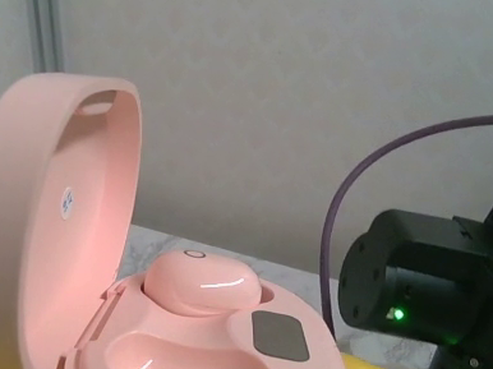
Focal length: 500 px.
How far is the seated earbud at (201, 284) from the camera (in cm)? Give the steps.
True size ≈ 2.1 cm
Opposite edges: (144, 284), (259, 284)
Size in the image = 259 - 144 = 115 px
Depth = focal length · true size / size in the image = 500 · 2.1 / 115 = 9.1 cm
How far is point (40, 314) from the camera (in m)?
0.07
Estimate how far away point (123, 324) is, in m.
0.07
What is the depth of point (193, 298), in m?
0.08
